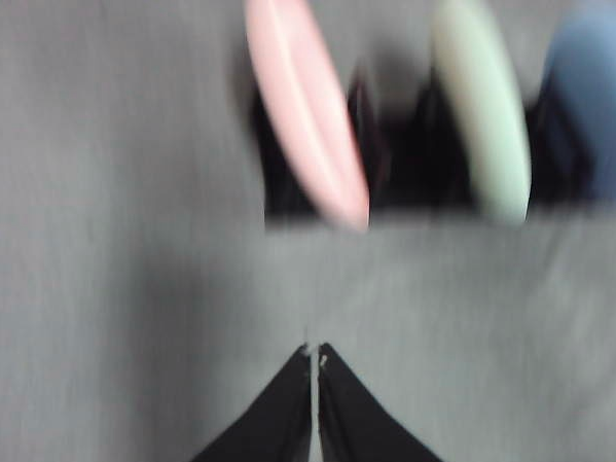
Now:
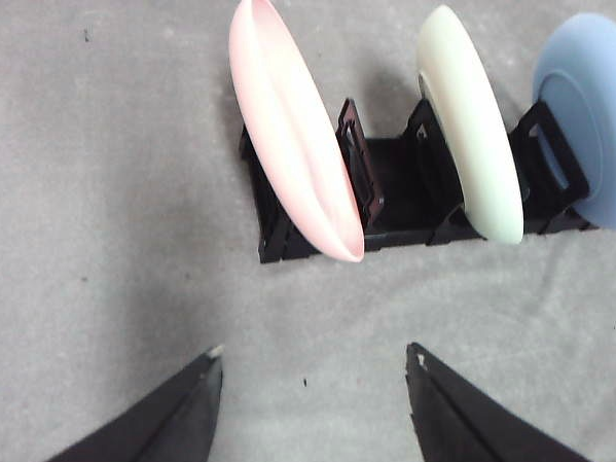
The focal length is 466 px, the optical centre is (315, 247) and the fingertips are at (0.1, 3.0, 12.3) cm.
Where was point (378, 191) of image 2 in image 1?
[386, 158]
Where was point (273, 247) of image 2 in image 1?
[278, 207]
